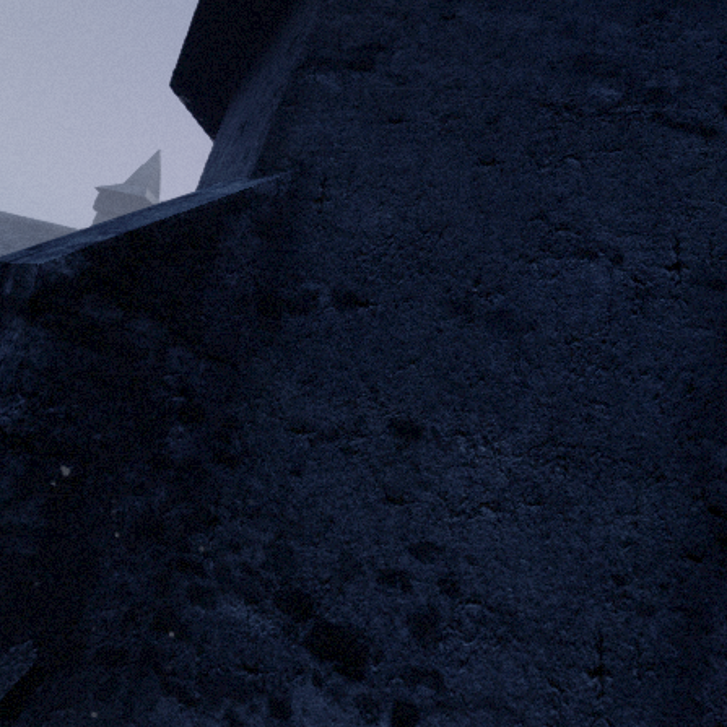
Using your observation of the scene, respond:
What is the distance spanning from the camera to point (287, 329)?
2727mm

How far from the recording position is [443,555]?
2423 millimetres

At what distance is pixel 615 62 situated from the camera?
2714mm

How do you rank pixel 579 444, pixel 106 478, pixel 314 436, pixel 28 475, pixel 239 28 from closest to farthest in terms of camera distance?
pixel 28 475, pixel 106 478, pixel 579 444, pixel 314 436, pixel 239 28

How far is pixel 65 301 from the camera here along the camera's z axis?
1.93 m

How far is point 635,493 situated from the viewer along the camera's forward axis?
2.35 metres

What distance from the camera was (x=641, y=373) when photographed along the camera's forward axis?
2.43 meters

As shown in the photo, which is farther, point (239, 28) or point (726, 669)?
point (239, 28)

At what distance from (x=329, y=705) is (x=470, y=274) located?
2073 millimetres

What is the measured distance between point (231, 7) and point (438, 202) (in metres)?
3.51

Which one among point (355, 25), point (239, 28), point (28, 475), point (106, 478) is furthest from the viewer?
point (239, 28)

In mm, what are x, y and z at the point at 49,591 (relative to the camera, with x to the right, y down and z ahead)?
(-1281, 919, 2122)

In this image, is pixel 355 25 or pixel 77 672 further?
pixel 355 25

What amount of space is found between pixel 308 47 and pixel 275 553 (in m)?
2.87

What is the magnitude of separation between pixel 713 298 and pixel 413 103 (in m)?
1.80

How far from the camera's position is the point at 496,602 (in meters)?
2.36

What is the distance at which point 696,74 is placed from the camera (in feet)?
8.65

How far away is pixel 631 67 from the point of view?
270 cm

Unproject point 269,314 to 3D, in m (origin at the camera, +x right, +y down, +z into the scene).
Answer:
(-0.51, -0.27, 2.76)

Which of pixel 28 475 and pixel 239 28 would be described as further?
pixel 239 28

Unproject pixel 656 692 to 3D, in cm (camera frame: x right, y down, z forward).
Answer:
(114, 128, 222)

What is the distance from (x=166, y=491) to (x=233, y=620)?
2.21 feet

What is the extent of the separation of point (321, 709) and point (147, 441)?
4.60 ft
